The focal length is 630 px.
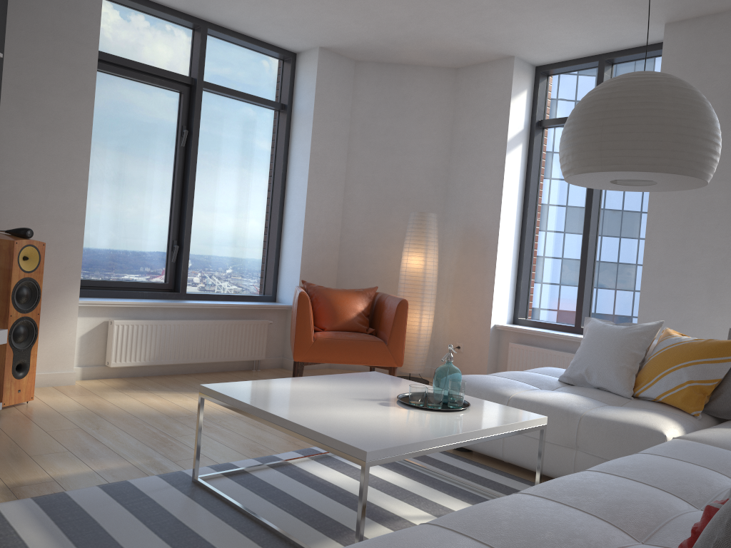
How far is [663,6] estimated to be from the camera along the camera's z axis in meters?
4.40

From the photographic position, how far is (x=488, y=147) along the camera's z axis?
19.0 ft

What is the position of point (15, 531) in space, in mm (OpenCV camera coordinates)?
(-1217, 894, 2200)

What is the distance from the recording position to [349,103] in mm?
6123

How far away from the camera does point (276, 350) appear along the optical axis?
592cm

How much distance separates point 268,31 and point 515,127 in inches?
92.4

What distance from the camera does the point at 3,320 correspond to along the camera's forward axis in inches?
145

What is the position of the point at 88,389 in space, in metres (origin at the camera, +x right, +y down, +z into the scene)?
(-1.94, 0.81, 4.45)

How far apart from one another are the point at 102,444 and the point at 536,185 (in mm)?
4318

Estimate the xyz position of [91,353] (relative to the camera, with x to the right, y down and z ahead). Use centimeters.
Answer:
(-206, 60, 476)

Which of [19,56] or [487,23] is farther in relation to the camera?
[487,23]

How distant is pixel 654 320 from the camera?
462cm

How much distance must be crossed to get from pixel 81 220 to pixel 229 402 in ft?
8.34

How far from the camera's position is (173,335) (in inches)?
200

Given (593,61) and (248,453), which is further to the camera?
(593,61)

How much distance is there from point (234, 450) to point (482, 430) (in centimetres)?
150

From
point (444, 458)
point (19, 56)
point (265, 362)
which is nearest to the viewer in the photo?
point (444, 458)

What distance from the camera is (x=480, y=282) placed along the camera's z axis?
5.77m

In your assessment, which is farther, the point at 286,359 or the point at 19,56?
the point at 286,359

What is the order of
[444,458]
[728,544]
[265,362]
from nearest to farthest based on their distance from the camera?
[728,544] < [444,458] < [265,362]

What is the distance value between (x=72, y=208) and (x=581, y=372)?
3567 millimetres

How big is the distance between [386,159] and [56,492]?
4.33 meters

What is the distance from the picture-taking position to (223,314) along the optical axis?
551 centimetres
